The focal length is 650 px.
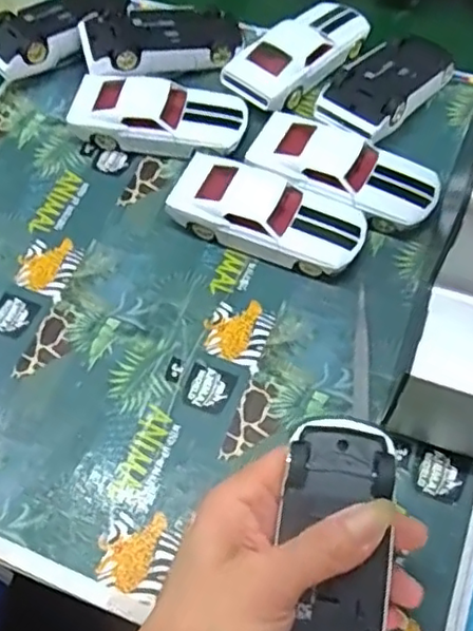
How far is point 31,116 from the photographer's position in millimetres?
519

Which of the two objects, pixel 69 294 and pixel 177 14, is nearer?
pixel 69 294

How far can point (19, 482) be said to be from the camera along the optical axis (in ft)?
1.23

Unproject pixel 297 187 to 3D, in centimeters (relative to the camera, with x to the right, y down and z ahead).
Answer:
(4.1, -8.6, 44.1)

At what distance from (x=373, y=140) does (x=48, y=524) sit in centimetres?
32.2

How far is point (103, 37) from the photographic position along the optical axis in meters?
0.50

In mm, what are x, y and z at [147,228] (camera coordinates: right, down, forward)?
(-63, -62, 461)

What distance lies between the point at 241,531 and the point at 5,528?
152mm

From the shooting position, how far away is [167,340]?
417mm

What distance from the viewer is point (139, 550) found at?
1.169 ft

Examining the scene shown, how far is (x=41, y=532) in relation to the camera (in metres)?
0.36

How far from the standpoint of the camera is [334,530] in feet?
0.93

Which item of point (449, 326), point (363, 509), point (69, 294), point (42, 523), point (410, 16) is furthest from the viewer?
point (410, 16)

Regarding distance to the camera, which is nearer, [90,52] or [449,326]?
[449,326]

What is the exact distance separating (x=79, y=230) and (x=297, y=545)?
27.8cm

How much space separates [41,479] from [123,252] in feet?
0.53

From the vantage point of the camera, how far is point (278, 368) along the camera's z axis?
40.7cm

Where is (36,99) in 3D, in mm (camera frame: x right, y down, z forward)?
(-163, -176, 529)

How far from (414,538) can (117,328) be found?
21.8 centimetres

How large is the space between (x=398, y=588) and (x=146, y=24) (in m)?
0.43

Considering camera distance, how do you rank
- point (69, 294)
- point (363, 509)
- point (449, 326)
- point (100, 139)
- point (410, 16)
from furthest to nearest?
1. point (410, 16)
2. point (100, 139)
3. point (69, 294)
4. point (449, 326)
5. point (363, 509)

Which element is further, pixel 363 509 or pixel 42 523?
pixel 42 523

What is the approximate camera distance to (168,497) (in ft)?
1.21
